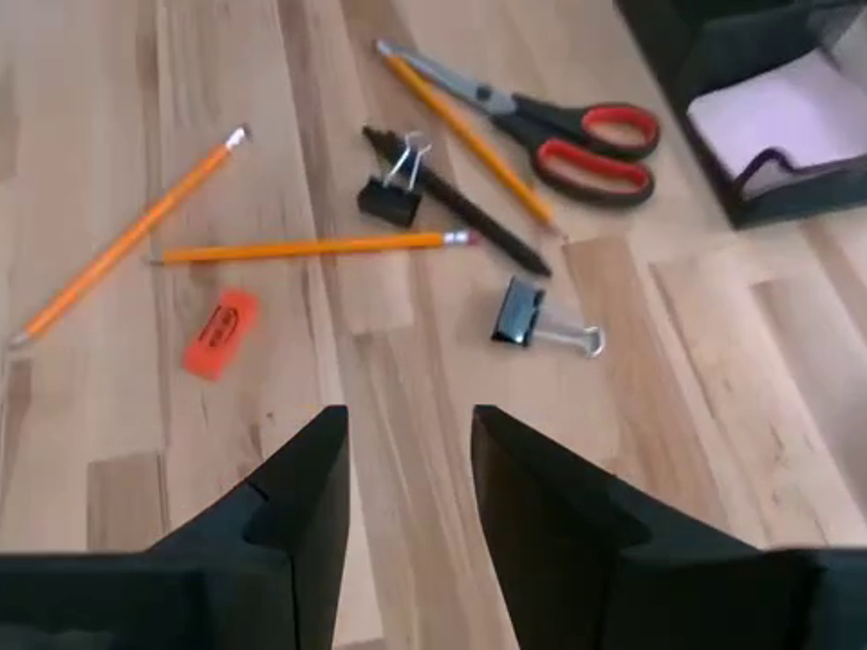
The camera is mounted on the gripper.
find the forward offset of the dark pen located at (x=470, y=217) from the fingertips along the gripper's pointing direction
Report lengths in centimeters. 23.2 cm
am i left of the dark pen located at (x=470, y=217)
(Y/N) Y
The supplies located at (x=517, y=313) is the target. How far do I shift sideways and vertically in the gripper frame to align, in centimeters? Right: 6.7 cm / down: 4.3 cm
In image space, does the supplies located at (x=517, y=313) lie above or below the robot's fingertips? Above
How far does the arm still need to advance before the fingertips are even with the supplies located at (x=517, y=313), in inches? 7.3 in
